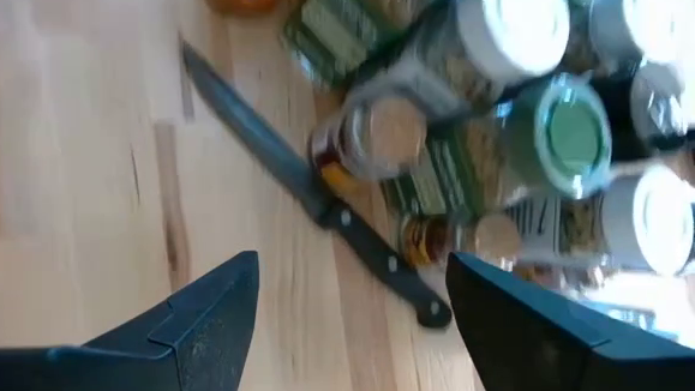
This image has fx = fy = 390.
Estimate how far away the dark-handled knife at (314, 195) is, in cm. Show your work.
True size ~ 21.0 cm
Endpoints: (184, 65), (445, 326)
Size in the image = sqrt((445 - 184)**2 + (326 - 65)**2) = 369 px
Distance from the camera = focal length * true size / size in the image = 390 * 21.0 / 369 = 22.2 cm
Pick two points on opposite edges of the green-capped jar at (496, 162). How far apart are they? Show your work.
True size ~ 10.9 cm
Endpoints: (389, 202), (607, 123)
Size in the image = sqrt((607 - 389)**2 + (202 - 123)**2) = 232 px
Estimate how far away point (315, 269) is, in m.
0.214
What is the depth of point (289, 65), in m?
0.217
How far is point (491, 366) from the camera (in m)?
0.083
